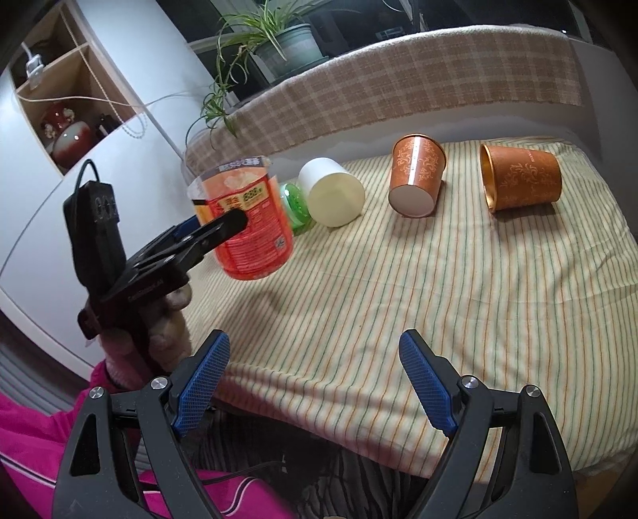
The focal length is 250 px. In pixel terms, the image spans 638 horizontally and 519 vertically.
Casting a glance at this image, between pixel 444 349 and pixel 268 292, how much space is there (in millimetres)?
212

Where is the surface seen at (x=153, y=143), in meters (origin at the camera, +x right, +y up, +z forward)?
(-0.462, 0.349, 0.526)

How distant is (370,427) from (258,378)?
0.387 ft

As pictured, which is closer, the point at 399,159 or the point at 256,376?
the point at 256,376

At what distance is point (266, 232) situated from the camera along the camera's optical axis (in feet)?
0.658

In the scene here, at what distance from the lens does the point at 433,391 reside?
73 millimetres

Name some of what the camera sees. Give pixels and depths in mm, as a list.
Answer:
- cloth (398,288): 216 mm
- white cup (333,191): 285 mm

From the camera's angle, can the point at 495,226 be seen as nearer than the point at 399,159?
Yes

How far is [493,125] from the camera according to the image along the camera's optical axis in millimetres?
274

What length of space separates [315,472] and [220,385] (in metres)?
0.187

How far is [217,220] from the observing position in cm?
16.6

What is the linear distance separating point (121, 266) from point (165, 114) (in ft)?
2.146

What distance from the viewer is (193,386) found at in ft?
0.236

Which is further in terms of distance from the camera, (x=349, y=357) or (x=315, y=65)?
(x=315, y=65)

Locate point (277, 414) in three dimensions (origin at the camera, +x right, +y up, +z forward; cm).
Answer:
(-3.5, -14.2, 20.1)

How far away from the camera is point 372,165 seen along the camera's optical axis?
1.277 ft

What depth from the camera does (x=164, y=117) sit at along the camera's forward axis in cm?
53.3

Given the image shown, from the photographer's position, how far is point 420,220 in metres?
0.256
